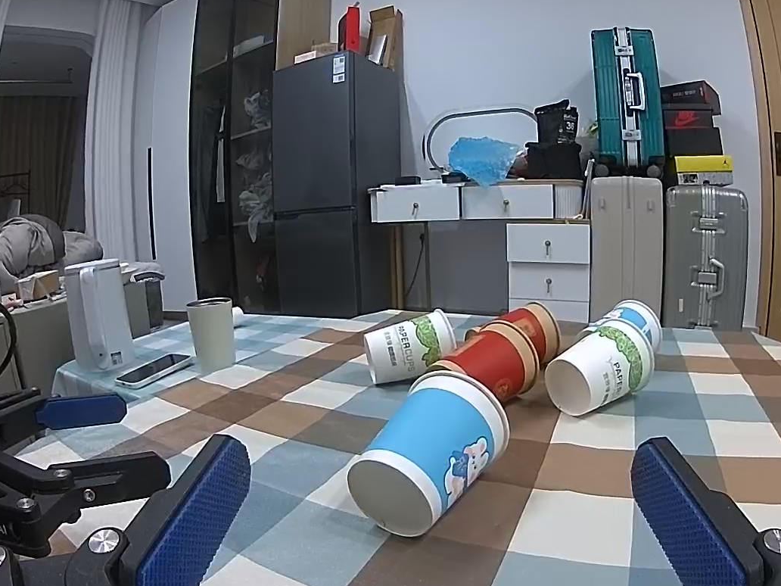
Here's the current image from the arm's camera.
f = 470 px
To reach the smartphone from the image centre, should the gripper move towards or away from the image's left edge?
towards
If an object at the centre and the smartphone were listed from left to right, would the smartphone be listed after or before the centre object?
before
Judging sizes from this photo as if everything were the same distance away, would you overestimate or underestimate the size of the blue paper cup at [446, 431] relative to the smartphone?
overestimate
